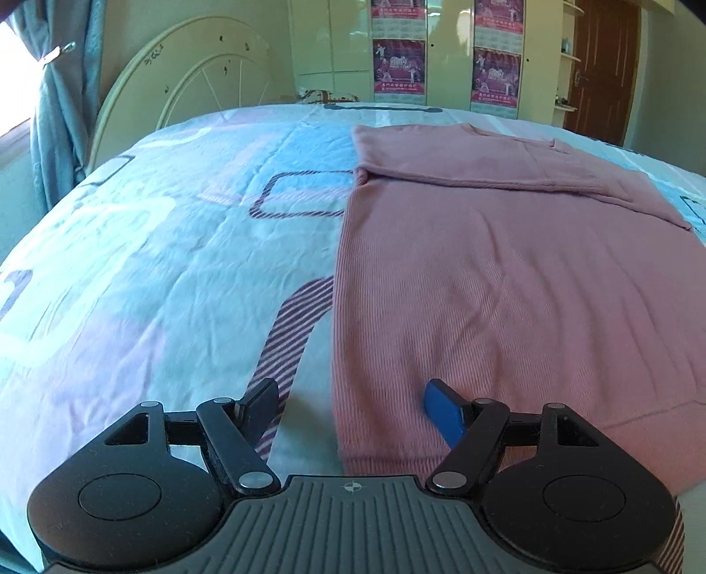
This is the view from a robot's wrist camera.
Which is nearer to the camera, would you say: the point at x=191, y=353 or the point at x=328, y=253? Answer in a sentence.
The nearer one is the point at x=191, y=353.
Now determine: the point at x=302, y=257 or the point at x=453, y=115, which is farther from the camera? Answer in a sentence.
The more distant is the point at x=453, y=115.
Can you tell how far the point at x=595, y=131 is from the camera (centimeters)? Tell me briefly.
Approximately 235.3 cm.
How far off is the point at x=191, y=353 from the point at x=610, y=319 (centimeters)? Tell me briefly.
roughly 28.4 cm
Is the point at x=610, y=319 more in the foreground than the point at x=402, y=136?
Yes
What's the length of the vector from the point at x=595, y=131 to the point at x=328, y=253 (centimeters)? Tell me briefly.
About 369.9 cm, straight-line.
